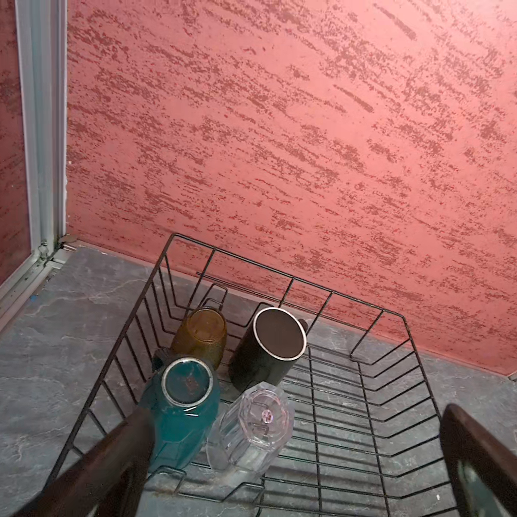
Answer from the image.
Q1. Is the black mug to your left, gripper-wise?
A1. Yes

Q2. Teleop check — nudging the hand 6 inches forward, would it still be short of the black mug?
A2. Yes

